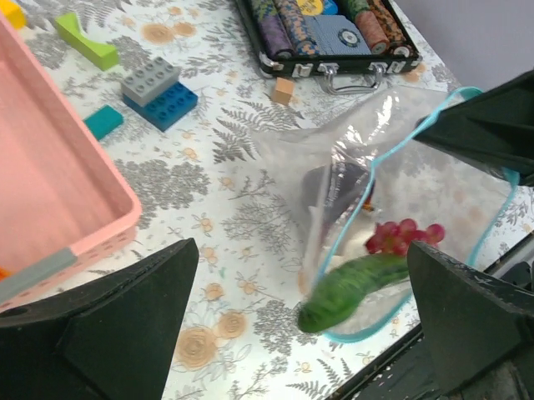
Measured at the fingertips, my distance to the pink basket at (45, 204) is 34.0 cm.
